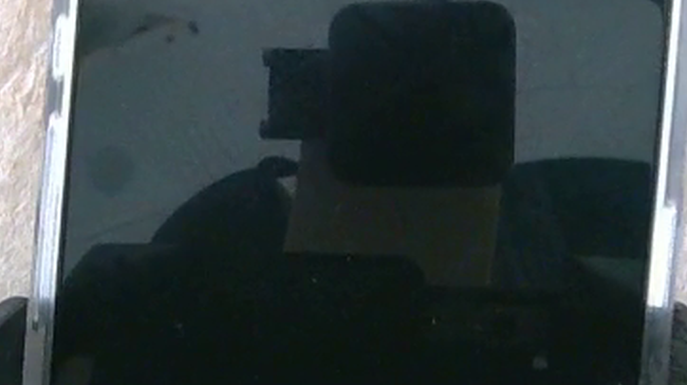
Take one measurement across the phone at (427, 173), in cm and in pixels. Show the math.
Actual size: about 7.9 cm
Edges: (46, 145), (680, 193)
Size in the image = sqrt((680 - 46)^2 + (193 - 145)^2) = 636 px
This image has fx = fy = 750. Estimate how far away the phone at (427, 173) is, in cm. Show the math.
Depth = focal length * actual size / size in the image = 750 * 7.9 / 636 = 9.3 cm
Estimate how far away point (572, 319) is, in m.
0.091
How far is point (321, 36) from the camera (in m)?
0.093
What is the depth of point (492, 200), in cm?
9.2
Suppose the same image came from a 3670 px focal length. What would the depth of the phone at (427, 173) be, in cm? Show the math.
Depth = focal length * actual size / size in the image = 3670 * 7.9 / 636 = 45.6 cm
